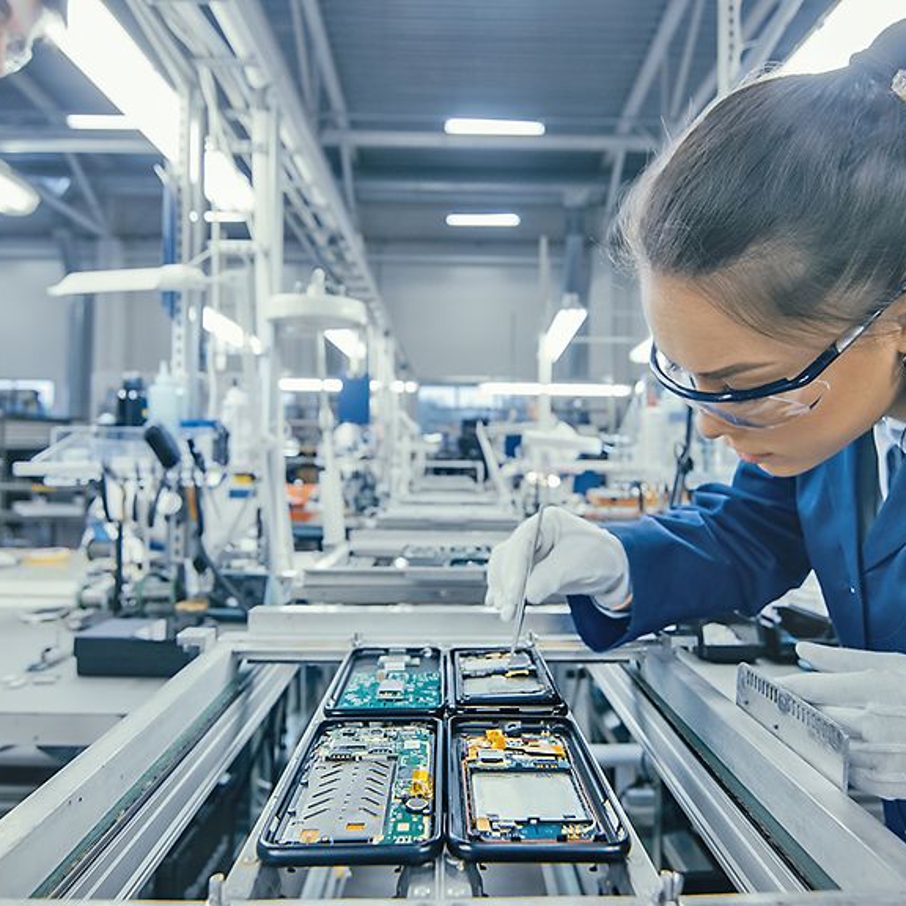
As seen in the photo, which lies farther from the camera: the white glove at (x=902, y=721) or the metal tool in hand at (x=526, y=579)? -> The metal tool in hand.
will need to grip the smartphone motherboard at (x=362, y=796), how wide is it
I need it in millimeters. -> 77mm.
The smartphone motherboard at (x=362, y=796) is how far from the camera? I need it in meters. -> 0.449m.
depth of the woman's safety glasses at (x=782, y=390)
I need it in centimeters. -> 47.3cm.
